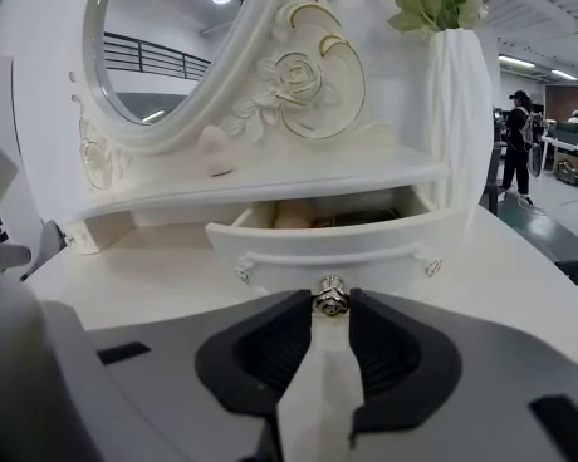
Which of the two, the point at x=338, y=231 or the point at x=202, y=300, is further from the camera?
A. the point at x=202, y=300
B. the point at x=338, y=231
A
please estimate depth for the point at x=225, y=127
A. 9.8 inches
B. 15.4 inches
A
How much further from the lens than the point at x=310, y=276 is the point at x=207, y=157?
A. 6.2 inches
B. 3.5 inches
B
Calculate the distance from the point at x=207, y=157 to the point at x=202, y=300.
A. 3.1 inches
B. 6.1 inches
B
